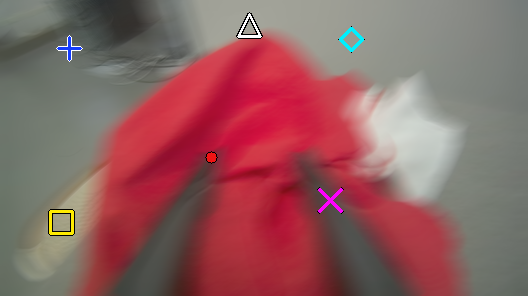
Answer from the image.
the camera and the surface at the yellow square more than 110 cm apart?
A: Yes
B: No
B

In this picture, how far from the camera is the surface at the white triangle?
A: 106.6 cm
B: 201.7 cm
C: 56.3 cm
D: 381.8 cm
C

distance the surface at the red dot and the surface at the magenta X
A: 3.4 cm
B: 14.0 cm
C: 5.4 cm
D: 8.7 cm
C

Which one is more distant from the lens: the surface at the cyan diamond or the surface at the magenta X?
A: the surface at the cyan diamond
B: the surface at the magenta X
A

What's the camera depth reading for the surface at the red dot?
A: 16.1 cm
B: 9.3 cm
B

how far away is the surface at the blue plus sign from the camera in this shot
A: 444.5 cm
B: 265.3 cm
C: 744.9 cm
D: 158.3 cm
D

